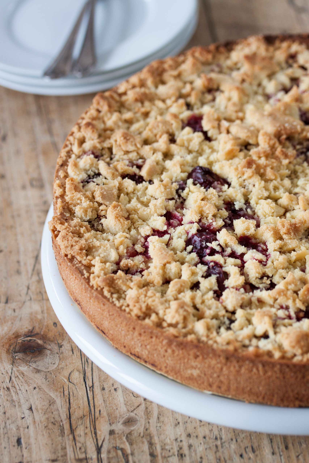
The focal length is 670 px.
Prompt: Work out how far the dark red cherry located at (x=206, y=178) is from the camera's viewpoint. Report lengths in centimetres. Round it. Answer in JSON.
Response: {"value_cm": 41}

